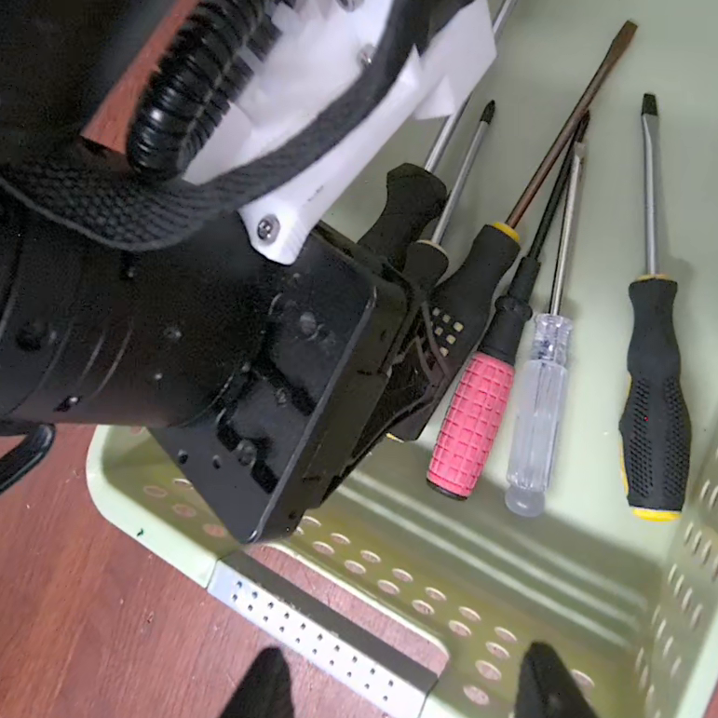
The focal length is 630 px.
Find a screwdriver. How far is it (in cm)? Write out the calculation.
Location: (654, 424)
Edges: (655, 97), (655, 521)
Span in pixels = 521 − 97 = 424 px
Physical span ≈ 15.7 cm
Distance from the camera = focal length × physical span ÷ span in pixels = 630 × 15.7 ÷ 424 = 23.3 cm
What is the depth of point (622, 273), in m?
0.256
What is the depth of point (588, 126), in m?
0.265
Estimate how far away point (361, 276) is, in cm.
13.7
